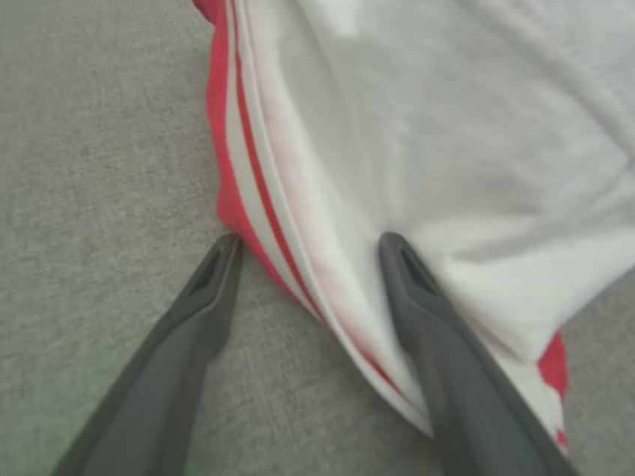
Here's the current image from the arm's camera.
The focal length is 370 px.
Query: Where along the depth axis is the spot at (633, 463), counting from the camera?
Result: From the viewpoint of this photo, the spot at (633, 463) is 3.3 inches away.
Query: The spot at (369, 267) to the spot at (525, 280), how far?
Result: Measured point to point, the spot at (369, 267) and the spot at (525, 280) are 1.4 inches apart.
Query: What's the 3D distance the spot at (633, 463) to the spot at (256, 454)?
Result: As the crow flies, the spot at (633, 463) to the spot at (256, 454) is 3.5 inches.
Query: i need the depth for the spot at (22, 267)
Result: The spot at (22, 267) appears at a camera distance of 3.8 inches.
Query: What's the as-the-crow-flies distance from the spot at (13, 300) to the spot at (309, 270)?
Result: The spot at (13, 300) and the spot at (309, 270) are 3.0 inches apart.
